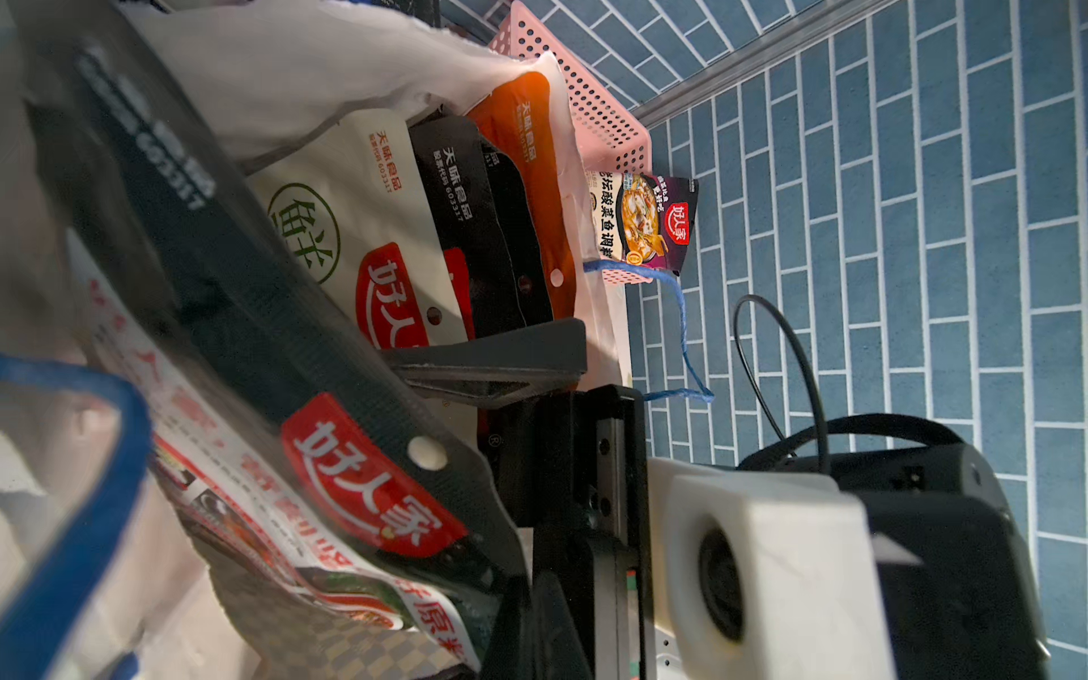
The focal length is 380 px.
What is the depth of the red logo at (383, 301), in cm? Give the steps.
Real size ≈ 2.6 cm
Edges: (356, 311), (413, 292)
Apparent size = sqrt((413 - 356)^2 + (311 - 292)^2) = 60 px
Distance = focal length * real size / apparent size = 380 * 2.6 / 60 = 16.5 cm
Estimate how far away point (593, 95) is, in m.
0.613
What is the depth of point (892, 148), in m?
0.525
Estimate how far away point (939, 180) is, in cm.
49.9
